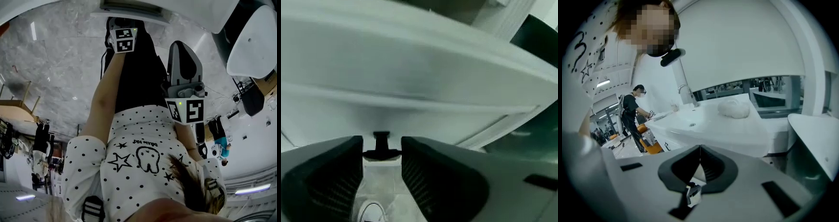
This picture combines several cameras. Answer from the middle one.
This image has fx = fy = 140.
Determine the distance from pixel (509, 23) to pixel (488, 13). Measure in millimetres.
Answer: 34 mm.
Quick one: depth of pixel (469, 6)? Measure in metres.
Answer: 0.196 m.
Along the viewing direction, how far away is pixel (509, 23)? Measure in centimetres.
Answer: 16.6 cm.
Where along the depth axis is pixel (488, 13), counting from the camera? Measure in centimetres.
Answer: 17.6 cm.
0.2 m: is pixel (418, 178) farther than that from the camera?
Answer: No.
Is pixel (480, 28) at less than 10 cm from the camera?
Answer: No.
